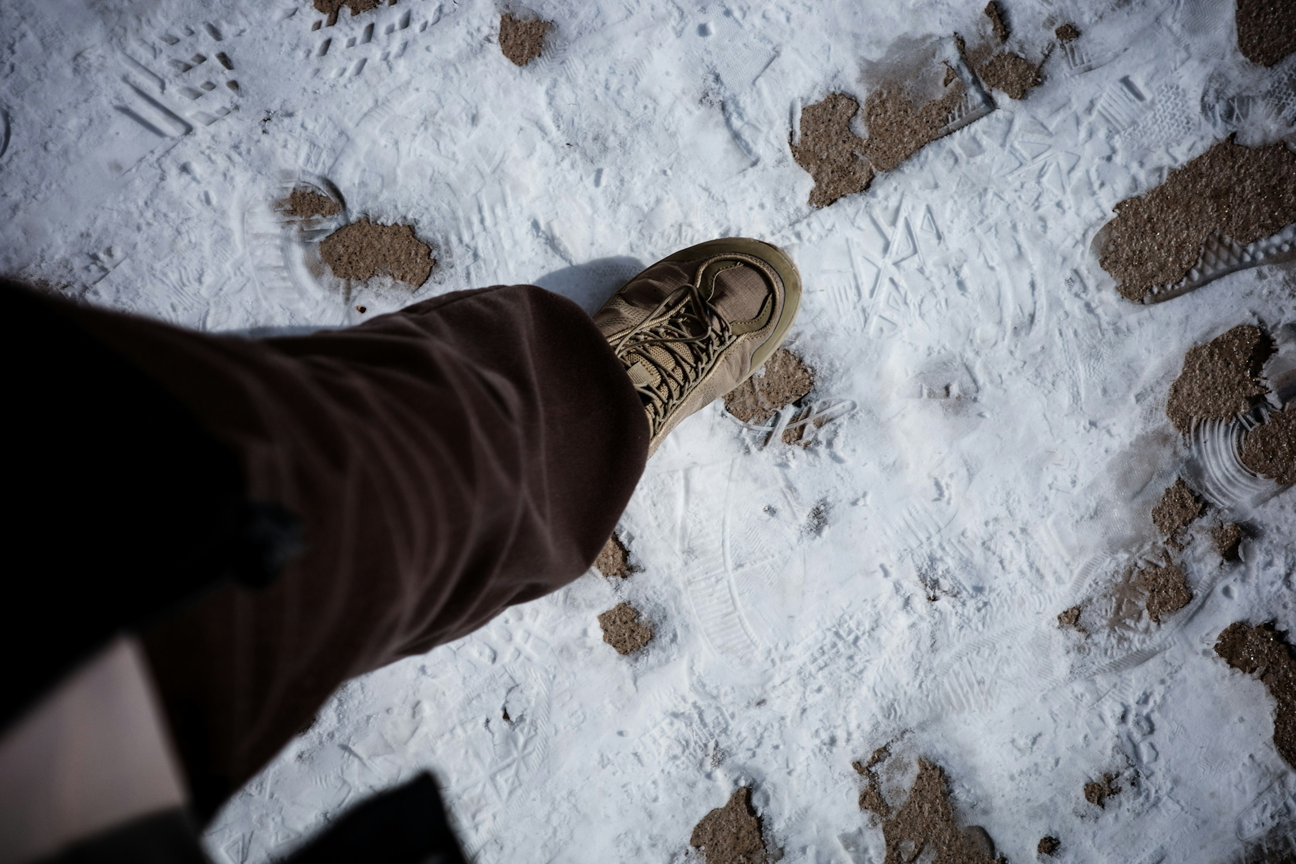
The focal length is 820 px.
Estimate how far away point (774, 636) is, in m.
0.606
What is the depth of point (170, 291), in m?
0.589
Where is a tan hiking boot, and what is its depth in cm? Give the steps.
Pixel: (700, 325)
Endpoints: (630, 380), (783, 253)
Apparent size = sqrt((783 - 630)**2 + (380 - 253)**2) = 199 px
Physical size ~ 14.0 cm
Distance from the camera = focal length * physical size / apparent size = 820 * 14.0 / 199 = 57.7 cm
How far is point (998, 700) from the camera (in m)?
0.604
